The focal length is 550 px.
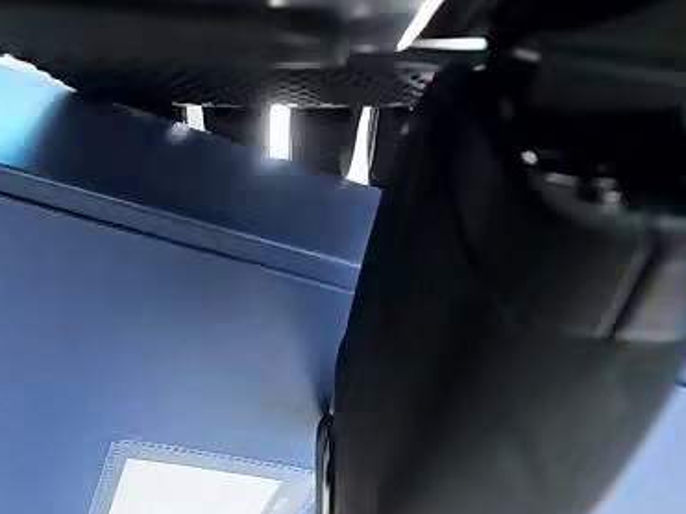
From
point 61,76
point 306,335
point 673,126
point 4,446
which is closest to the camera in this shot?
point 673,126

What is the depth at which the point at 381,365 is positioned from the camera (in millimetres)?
66

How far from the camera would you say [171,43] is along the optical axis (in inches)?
2.22

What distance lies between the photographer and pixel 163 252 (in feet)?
0.277

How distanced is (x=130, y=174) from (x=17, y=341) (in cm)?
4.3

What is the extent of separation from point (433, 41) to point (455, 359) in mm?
32

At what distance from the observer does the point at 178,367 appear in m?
0.103

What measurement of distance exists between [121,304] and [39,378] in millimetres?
32

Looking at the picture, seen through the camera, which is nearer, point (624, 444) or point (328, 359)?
point (624, 444)

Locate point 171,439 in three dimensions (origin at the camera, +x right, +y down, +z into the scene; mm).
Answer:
(-39, 41, 121)

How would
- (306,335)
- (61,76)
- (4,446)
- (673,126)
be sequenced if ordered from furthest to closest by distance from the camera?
(4,446) > (306,335) > (61,76) > (673,126)

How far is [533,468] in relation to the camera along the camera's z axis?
0.063 metres

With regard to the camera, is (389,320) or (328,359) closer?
(389,320)

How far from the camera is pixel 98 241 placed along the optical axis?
8.3 centimetres

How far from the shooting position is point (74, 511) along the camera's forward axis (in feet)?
0.470

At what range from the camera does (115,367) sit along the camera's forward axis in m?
0.104

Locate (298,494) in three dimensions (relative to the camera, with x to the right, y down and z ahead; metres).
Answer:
(-0.011, 0.058, 0.134)

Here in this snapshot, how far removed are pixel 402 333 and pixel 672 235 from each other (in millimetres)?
27

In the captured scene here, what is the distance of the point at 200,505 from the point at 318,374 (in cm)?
6.9

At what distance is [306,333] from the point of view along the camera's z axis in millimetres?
96

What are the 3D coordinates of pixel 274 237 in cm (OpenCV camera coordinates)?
(-1.1, -0.3, 8.5)

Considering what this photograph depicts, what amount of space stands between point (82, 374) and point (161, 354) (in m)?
0.019

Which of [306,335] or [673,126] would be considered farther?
[306,335]
